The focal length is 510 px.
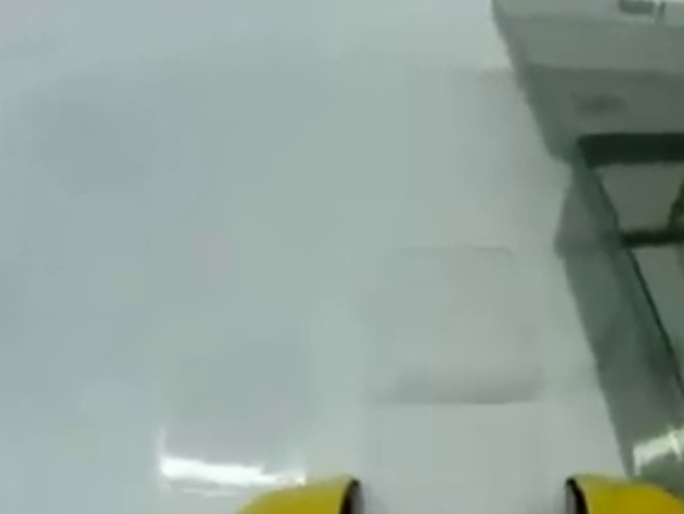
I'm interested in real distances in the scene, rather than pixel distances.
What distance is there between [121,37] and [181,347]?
298mm

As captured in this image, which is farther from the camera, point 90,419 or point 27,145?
point 27,145

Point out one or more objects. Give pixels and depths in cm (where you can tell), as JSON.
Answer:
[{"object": "clear divider", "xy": [457, 423]}, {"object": "white desk", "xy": [145, 183], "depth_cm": 23.1}]

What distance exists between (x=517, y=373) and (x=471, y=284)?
0.120 ft

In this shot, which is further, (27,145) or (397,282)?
(27,145)

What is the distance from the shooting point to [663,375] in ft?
0.317

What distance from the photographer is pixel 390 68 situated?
0.868ft

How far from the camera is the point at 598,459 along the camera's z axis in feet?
0.417

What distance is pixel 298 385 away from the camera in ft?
0.520

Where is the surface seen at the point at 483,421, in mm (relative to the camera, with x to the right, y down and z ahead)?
(41, 49, 142)

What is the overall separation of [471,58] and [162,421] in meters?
0.236

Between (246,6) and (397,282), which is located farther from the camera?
(246,6)

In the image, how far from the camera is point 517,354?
0.153 meters

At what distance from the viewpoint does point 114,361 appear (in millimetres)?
173

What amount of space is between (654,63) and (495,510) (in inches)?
9.25

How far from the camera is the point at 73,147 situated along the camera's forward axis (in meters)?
0.264

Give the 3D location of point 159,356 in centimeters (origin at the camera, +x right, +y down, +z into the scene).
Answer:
(-6.6, 3.5, 17.2)

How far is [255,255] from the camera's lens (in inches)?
7.63
